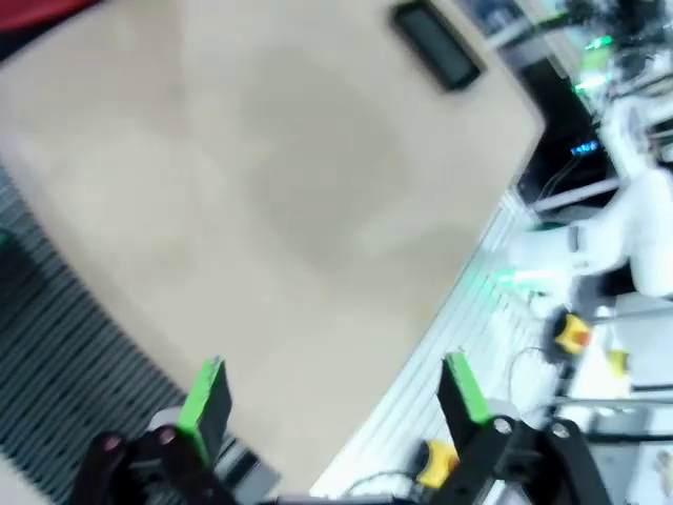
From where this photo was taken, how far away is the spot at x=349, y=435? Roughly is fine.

0.40 m

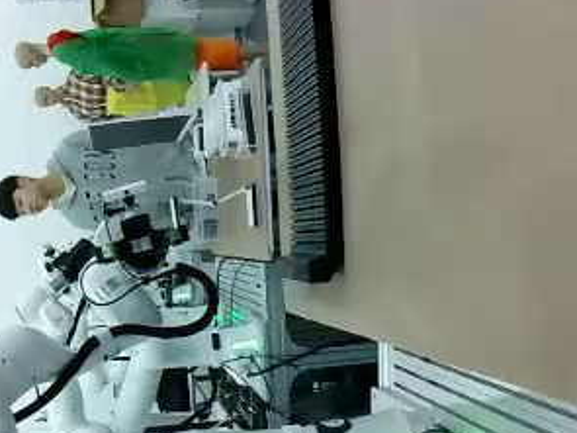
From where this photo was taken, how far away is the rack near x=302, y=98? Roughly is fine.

0.99 m

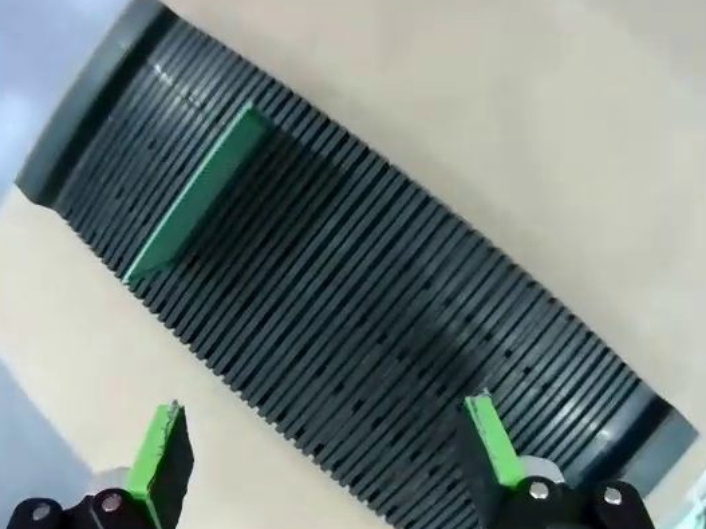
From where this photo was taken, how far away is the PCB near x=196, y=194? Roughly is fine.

0.26 m

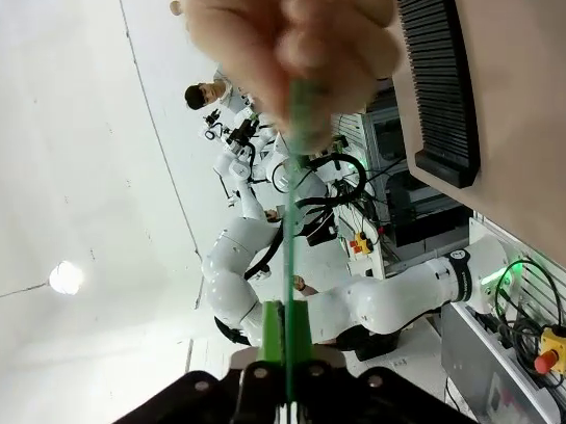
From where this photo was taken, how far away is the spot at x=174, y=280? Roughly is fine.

5.80 m

